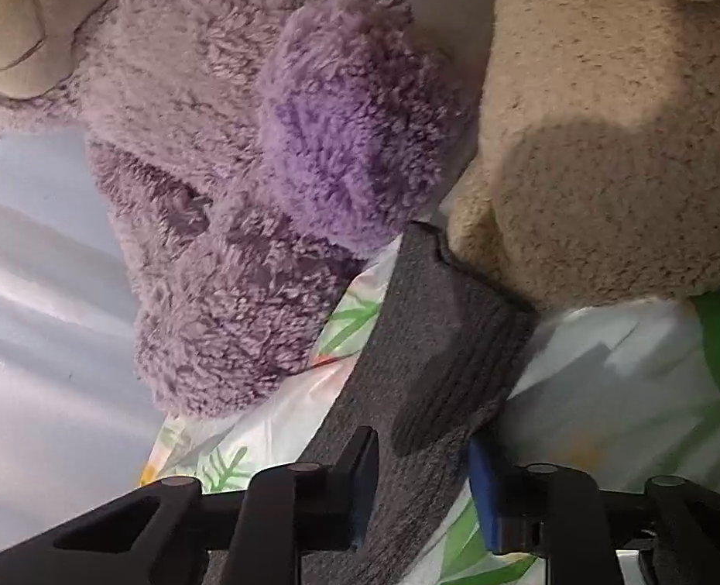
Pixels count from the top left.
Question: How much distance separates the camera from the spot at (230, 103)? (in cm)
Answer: around 25.6 cm

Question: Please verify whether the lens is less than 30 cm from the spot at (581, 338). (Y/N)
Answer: Y

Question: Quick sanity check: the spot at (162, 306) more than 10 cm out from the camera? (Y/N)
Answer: Y

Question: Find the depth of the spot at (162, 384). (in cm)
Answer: around 26.4 cm

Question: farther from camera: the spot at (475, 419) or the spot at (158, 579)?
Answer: the spot at (475, 419)

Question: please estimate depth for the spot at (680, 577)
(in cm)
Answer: around 5.8 cm

